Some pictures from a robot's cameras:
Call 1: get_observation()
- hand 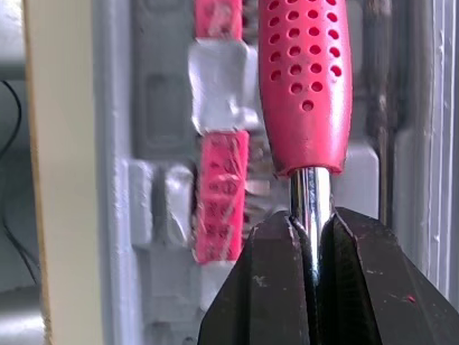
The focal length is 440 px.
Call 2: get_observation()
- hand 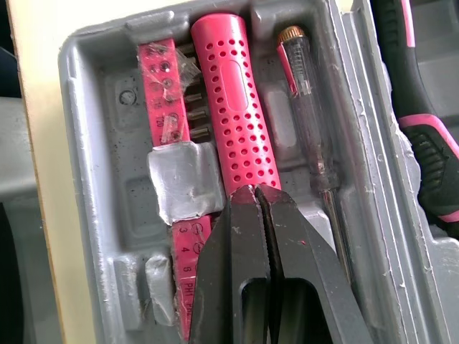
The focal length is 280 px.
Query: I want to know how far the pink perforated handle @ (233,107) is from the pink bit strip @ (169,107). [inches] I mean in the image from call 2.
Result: 1.1
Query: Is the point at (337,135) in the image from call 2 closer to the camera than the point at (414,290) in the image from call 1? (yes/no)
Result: No
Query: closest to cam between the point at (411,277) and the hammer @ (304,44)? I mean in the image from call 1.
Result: point at (411,277)
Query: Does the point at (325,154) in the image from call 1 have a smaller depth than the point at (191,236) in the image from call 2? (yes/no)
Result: Yes
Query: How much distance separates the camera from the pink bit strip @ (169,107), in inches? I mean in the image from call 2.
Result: 4.7
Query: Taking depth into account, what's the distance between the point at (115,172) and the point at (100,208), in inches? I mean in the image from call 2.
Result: 0.7
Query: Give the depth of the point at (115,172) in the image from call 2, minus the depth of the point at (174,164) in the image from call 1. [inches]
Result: -1.4
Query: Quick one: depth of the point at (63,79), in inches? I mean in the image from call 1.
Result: 6.9
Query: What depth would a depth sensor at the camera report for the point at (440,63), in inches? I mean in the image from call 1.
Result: 5.7
